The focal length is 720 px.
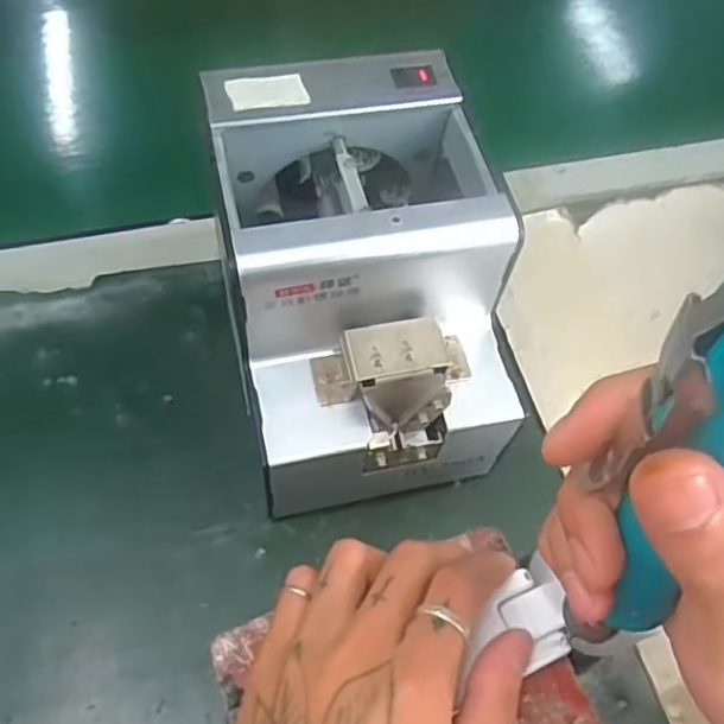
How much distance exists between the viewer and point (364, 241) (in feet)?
0.984

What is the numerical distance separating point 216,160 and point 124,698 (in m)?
0.251

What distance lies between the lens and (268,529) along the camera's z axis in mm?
382

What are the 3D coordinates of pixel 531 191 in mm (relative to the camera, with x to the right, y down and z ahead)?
(123, -124, 523)

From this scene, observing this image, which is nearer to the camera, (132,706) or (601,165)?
(132,706)

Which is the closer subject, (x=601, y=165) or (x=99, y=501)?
(x=99, y=501)

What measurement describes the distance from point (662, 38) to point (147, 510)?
0.970m

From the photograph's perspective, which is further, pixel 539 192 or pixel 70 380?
pixel 539 192

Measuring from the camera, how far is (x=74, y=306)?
43.4 centimetres

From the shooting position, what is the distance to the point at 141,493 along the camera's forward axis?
1.271 feet

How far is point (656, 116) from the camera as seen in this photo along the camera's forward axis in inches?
41.88

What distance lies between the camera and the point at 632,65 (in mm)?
1030

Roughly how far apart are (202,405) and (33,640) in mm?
145

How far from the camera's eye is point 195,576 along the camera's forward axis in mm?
369

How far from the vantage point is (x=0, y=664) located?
1.119 feet

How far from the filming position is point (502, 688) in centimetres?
27.5

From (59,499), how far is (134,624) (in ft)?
0.259

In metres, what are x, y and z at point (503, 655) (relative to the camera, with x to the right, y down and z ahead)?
(0.056, 0.115, 0.283)

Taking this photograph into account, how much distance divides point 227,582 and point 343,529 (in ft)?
0.214

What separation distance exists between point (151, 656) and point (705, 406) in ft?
0.955

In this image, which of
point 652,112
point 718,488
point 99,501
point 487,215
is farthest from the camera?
point 652,112

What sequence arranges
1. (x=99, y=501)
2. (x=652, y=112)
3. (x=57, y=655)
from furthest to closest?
(x=652, y=112)
(x=99, y=501)
(x=57, y=655)

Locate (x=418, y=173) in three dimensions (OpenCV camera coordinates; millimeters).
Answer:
(30, -101, 386)
